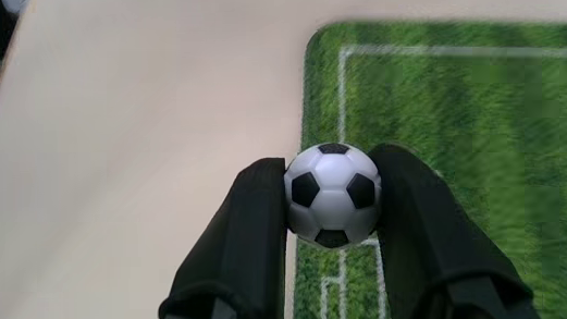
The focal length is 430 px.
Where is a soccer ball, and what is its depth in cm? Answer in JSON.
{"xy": [333, 194], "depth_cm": 8.2}
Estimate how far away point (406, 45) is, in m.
0.164
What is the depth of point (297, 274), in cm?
12.4
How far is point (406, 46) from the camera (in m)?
0.163
